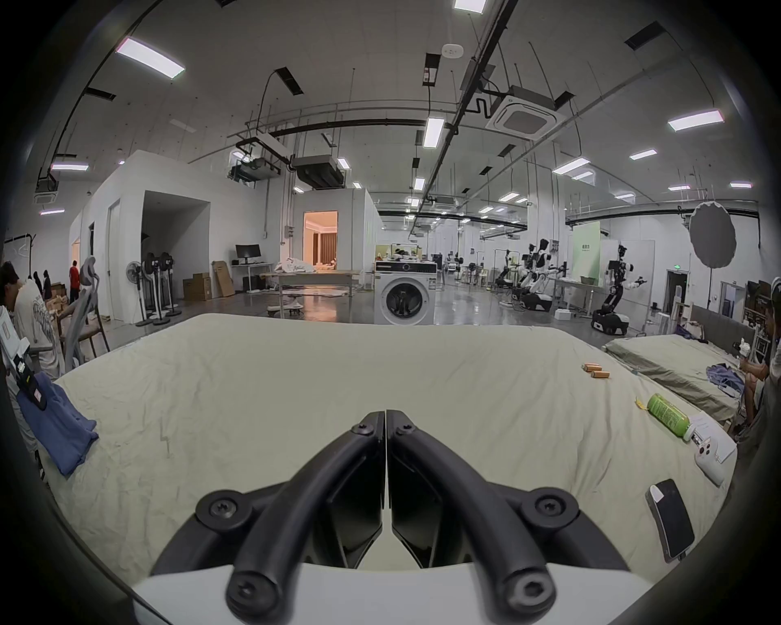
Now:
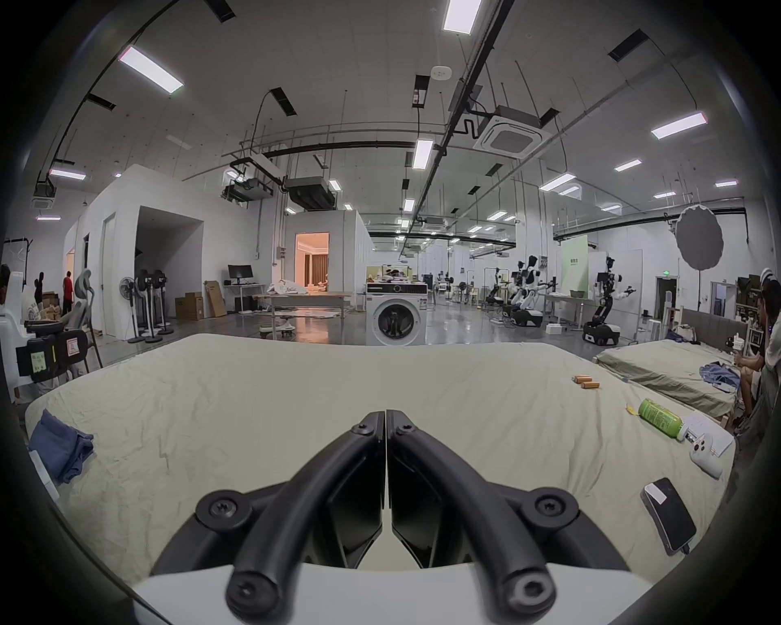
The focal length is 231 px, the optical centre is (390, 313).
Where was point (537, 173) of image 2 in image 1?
[550, 156]
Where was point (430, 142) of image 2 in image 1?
[441, 120]
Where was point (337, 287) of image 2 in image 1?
[345, 265]
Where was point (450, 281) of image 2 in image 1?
[460, 261]
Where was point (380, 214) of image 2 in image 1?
[389, 192]
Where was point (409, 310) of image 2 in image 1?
[418, 289]
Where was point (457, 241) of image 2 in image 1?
[467, 221]
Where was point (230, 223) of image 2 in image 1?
[237, 203]
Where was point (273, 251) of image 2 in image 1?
[281, 230]
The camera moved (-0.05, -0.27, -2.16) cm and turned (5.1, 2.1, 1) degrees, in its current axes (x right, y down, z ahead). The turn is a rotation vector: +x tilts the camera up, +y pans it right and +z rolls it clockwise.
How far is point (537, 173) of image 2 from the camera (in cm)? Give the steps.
Match in image 1: (550, 156)
Lens distortion: too large to triangulate
Depth ≈ 577.8 cm
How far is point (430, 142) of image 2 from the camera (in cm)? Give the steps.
Match in image 1: (441, 120)
Lens distortion: too large to triangulate
Depth ≈ 338.2 cm
